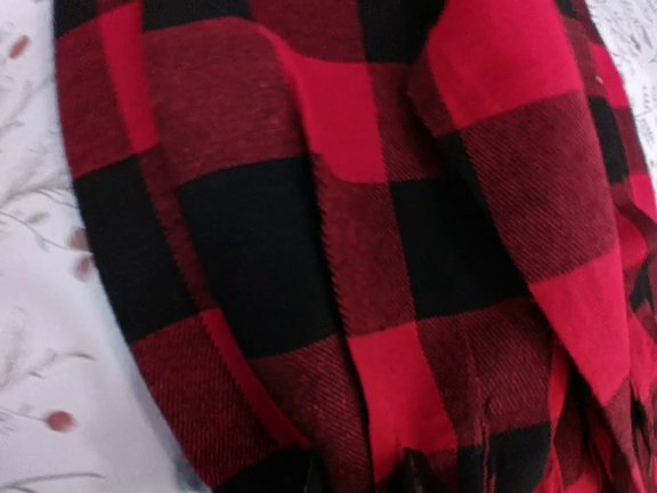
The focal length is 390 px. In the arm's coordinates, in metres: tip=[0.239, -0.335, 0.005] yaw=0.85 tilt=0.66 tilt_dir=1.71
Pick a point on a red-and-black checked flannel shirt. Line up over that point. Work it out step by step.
Red-and-black checked flannel shirt: at (368, 213)
Going straight down, the gripper lands at: (362, 465)
Error right in the picture ~ 0.000 m
Error up in the picture ~ 0.065 m
Picture right, in the arm's axes = (cos(yaw), sin(yaw)) = (cos(0.85), sin(0.85)) = (0.660, 0.751)
Picture up, in the arm's axes = (-sin(yaw), cos(yaw)) = (-0.751, 0.660)
Move = error right * picture right + error up * picture up = 0.000 * (0.660, 0.751) + 0.065 * (-0.751, 0.660) = (-0.049, 0.043) m
New position = tip + move = (0.239, -0.335) + (-0.049, 0.043) = (0.190, -0.292) m
Distance to move = sqrt((-0.049)**2 + 0.043**2) = 0.065 m
Lined up before the move (within 0.02 m)? 0.065 >= 0.02, so no
